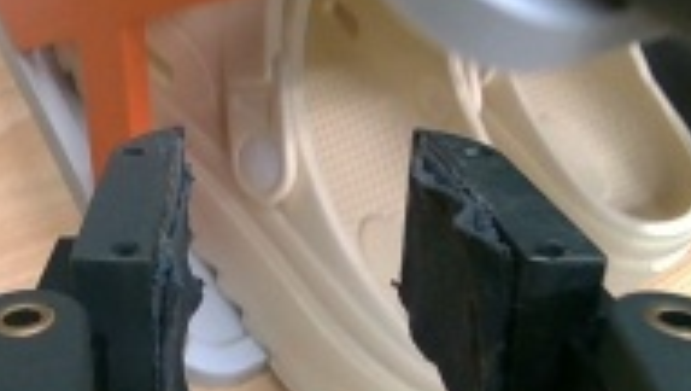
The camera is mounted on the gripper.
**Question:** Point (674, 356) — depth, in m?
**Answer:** 0.073 m

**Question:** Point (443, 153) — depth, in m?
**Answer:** 0.111 m

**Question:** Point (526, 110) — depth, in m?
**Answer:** 0.283 m

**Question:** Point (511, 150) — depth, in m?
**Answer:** 0.285 m

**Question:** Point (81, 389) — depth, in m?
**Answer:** 0.063 m

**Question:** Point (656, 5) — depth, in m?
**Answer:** 0.129 m

